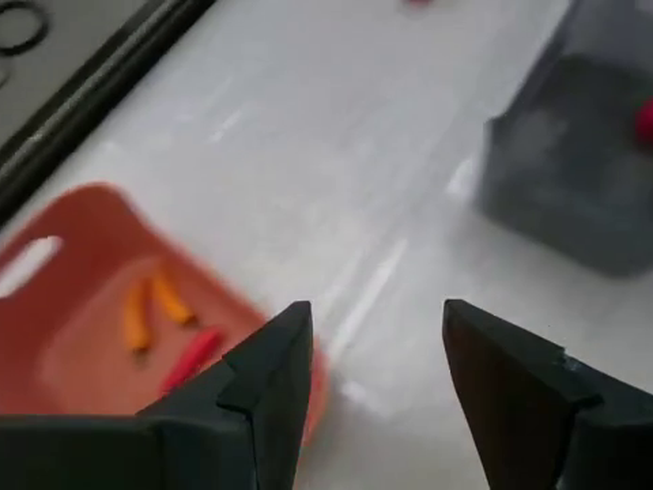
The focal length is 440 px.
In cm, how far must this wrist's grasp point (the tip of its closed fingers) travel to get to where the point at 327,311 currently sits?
19.5

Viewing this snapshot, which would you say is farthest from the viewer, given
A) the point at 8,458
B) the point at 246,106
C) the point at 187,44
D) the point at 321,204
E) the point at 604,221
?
the point at 187,44

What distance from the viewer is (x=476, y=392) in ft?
0.278

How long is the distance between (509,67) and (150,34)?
0.324 m

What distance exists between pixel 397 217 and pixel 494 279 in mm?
81

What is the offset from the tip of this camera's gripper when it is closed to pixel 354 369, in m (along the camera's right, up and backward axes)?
(0.006, -0.060, -0.176)

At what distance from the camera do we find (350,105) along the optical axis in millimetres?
370

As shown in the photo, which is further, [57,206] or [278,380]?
[57,206]

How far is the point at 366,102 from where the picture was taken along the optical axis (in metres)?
0.369

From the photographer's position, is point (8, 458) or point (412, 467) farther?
point (412, 467)

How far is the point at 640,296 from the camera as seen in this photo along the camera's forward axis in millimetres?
283

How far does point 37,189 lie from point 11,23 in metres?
0.392

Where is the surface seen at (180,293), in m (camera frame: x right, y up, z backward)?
(-0.104, -0.034, -0.314)

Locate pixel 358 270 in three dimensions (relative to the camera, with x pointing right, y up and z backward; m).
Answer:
(0.023, -0.018, -0.312)

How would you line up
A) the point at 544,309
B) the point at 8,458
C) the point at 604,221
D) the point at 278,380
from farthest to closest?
the point at 544,309 > the point at 604,221 > the point at 278,380 > the point at 8,458

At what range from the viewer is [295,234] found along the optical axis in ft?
1.075

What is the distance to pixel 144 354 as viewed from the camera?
30.1 centimetres

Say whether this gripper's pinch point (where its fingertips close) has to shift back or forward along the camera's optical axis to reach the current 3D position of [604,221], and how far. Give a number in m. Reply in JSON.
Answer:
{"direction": "forward", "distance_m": 0.127}

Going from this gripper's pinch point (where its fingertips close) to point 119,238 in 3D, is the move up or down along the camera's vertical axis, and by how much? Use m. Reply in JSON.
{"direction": "up", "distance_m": 0.025}

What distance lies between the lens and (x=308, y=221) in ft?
1.087

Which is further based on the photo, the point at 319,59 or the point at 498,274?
the point at 319,59

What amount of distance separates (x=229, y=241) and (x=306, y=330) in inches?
9.74

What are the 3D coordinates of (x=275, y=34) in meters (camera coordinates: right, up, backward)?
(-0.047, 0.195, -0.411)

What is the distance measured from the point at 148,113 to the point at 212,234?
0.139 m

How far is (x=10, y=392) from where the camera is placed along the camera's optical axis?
0.270 m

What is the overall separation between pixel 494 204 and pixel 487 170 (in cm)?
3.3

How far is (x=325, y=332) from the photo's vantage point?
0.973ft
